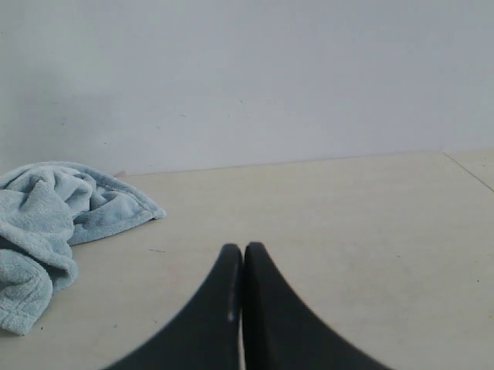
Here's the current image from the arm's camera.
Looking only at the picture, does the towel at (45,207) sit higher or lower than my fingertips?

higher

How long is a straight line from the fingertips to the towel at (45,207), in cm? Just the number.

36.9

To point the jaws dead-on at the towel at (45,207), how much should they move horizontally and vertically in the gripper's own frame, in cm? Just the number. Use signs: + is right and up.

-21.4, -11.1

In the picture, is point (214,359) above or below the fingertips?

below

